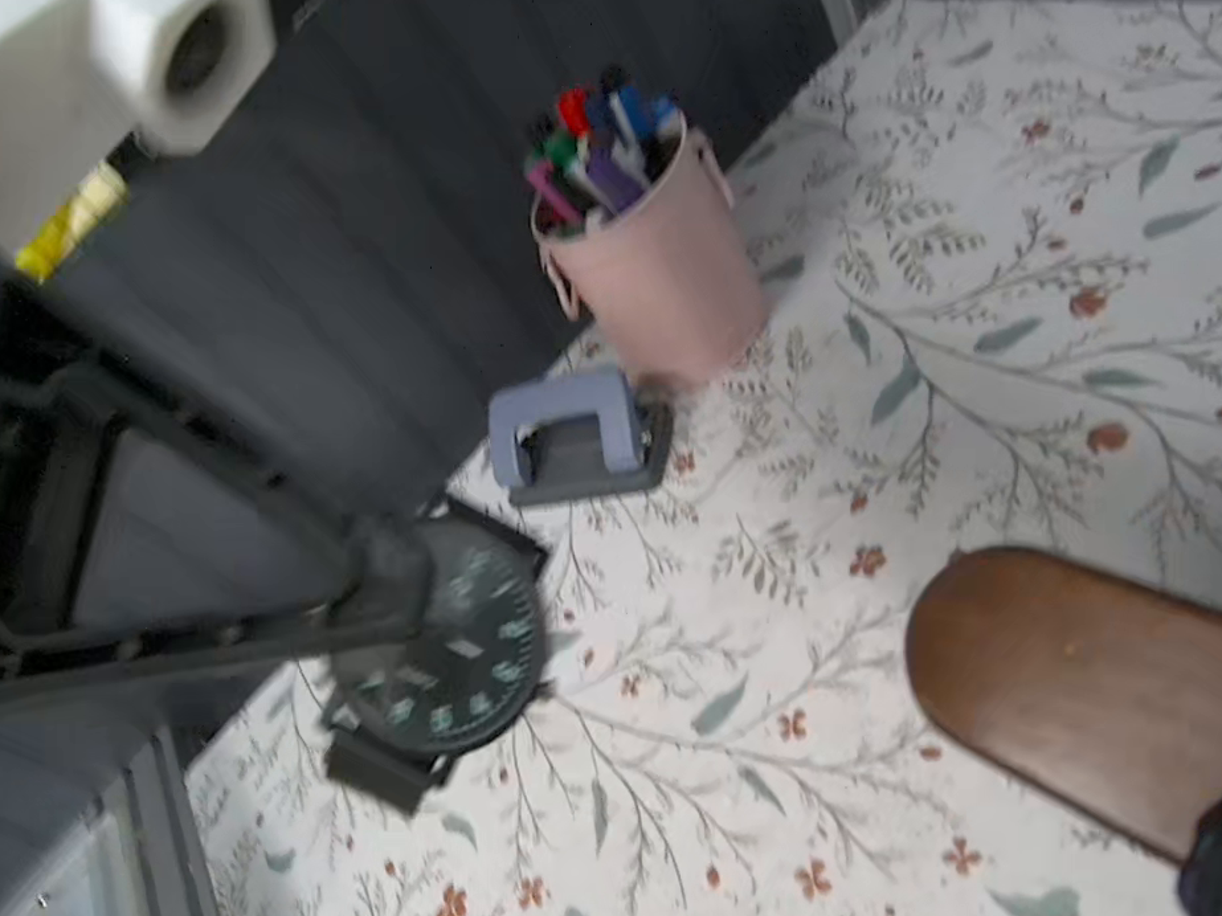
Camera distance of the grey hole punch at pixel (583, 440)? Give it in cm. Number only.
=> 53.6
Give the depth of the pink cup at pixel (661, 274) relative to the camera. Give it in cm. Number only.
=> 46.9
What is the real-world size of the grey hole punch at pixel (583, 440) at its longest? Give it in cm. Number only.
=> 11.2
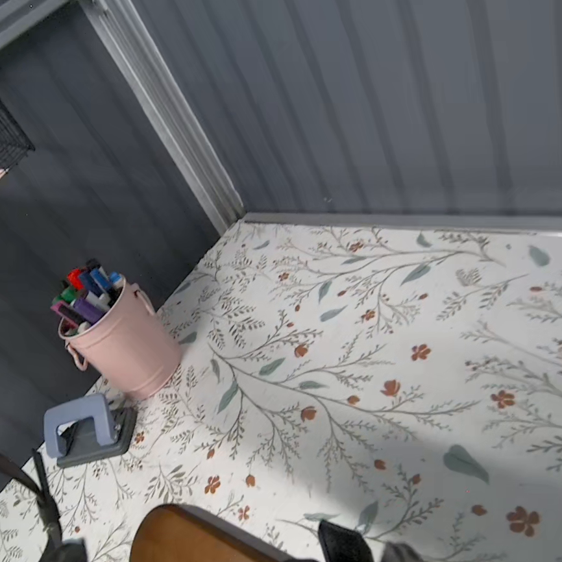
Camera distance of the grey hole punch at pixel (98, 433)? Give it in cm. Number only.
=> 47.7
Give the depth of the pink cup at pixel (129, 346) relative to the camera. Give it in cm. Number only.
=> 48.8
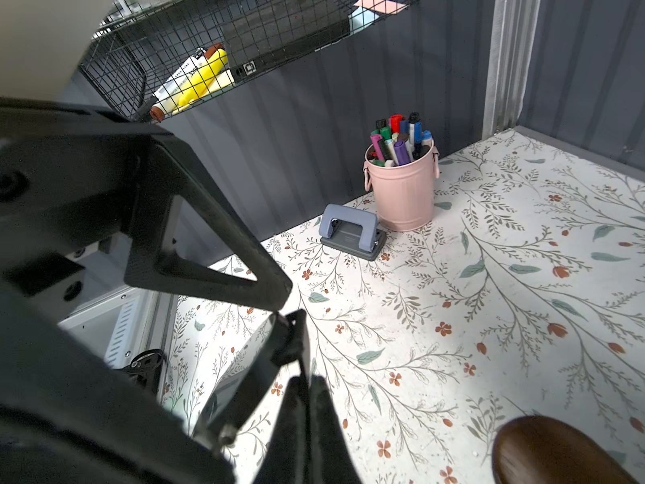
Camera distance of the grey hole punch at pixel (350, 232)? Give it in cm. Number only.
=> 45.3
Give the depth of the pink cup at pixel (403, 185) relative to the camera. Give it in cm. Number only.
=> 38.3
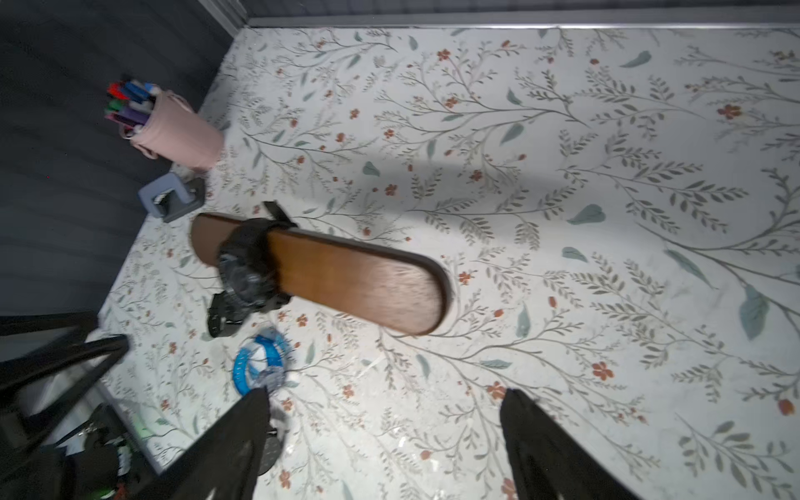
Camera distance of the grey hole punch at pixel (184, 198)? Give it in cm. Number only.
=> 49.3
